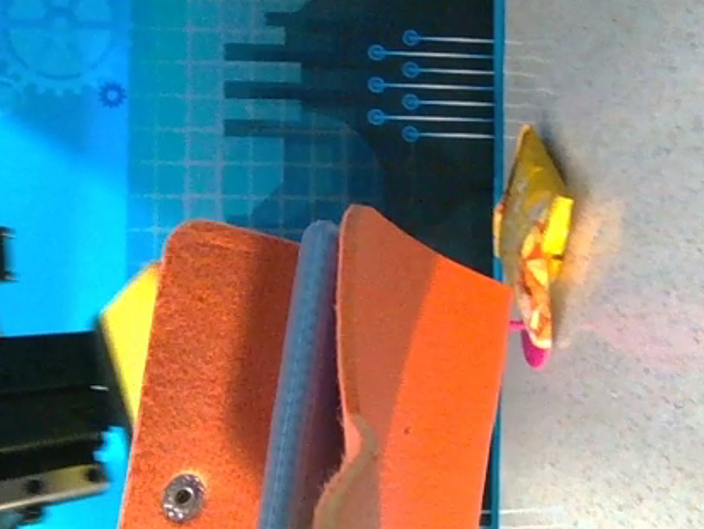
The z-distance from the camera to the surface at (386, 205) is 0.765 m.
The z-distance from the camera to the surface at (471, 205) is 0.772 m.
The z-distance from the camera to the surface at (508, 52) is 0.706 m.
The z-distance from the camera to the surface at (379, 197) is 0.766 m.
